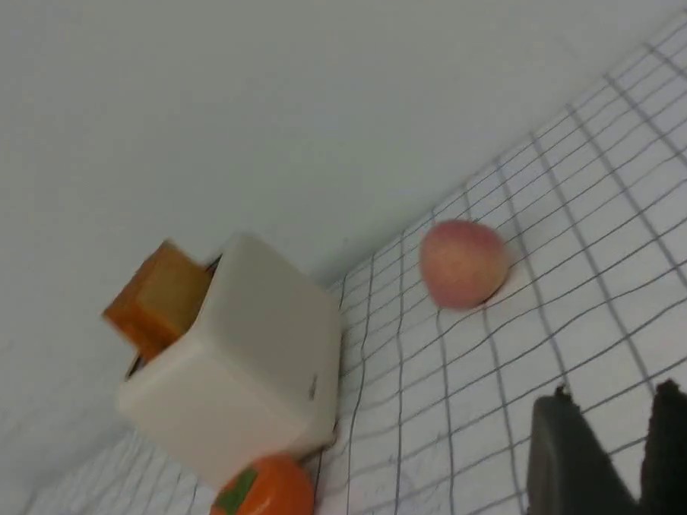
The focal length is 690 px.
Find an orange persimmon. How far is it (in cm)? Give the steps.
Location: (263, 503)
Edges: (216, 497), (314, 497)
Size in the image = 314 − 216 = 98 px
Actual size ≈ 7.9 cm
Depth = focal length × actual size / size in the image = 690 × 7.9 / 98 = 55.6 cm
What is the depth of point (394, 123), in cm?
77.9
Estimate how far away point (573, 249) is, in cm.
55.0
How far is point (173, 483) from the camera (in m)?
0.809
